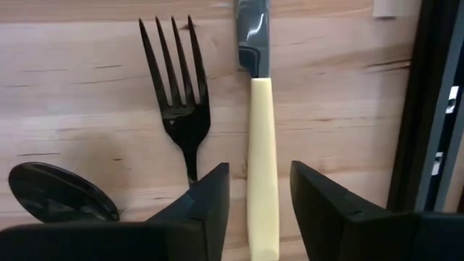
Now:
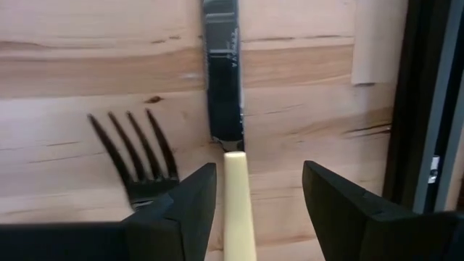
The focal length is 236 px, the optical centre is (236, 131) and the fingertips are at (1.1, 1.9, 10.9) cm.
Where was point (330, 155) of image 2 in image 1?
[350, 89]
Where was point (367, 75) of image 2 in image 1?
[388, 8]
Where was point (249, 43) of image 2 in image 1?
out of view
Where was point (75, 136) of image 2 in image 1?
[120, 60]
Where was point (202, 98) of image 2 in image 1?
[232, 27]
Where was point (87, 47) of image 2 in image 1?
out of view
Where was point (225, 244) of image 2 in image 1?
[248, 180]
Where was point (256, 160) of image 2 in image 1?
[281, 90]
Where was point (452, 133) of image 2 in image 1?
out of view
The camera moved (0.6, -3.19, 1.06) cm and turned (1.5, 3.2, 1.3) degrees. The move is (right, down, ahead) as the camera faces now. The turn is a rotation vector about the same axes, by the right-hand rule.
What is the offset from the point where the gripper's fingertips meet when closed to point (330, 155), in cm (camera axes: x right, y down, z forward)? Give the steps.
Same point in image 1: (350, 89)
Lens distortion: small
Corrected for the turn = (350, 89) rotated by (-1.5, -3.2, -1.3) degrees = (333, 94)
Disparity in y = 94 - 155 = -61 px
Pixels from centre = 94 - 131 = -37 px
Depth = (focal length * move down - pixels from centre * move ahead) / disparity = (236 * (-3.19) - (-37) * 1.06) / (-61) = (-752.84 - (-39.22)) / (-61) = -713.62 / (-61) = 11.7 cm
Right of the camera = (x - centre x) * depth / focal length = (330 - 236) * 11.7 / 236 = 4.7 cm
Down from the camera = (y - centre y) * depth / focal length = (155 - 131) * 11.7 / 236 = 1.2 cm
From the fingertips = (right, down, depth) - fingertips = (4.7, 1.2, 11.7) - (1.1, 1.9, 10.9) = (3.6, -0.7, 0.8) cm
Is that point where the fingertips would close? maybe
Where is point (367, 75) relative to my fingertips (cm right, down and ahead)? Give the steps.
Same point in image 1: (388, 8)
Lens distortion: small
Corrected for the turn = (388, 8) rotated by (-1.5, -3.2, -1.3) degrees = (366, 17)
Disparity in y = 17 - 75 = -58 px
Pixels from centre = 17 - 131 = -114 px
Depth = (focal length * move down - pixels from centre * move ahead) / disparity = (236 * (-3.19) - (-114) * 1.06) / (-58) = (-752.84 - (-120.84)) / (-58) = -632 / (-58) = 10.9 cm
Right of the camera = (x - centre x) * depth / focal length = (367 - 236) * 10.9 / 236 = 6.1 cm
Down from the camera = (y - centre y) * depth / focal length = (75 - 131) * 10.9 / 236 = -2.6 cm
From the fingertips = (right, down, depth) - fingertips = (6.1, -2.6, 10.9) - (1.1, 1.9, 10.9) = (5.0, -4.5, 0.0) cm
Is that point where the fingertips would close? no
